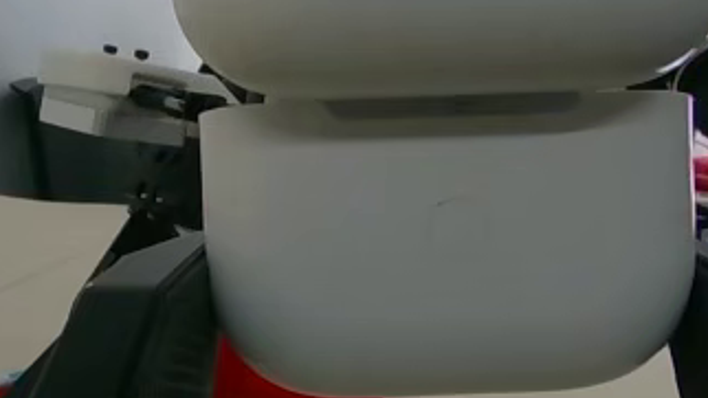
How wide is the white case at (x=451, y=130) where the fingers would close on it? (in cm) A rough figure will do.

3 cm

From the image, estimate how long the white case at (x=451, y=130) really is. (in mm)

50 mm

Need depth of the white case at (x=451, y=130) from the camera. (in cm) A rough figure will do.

9 cm

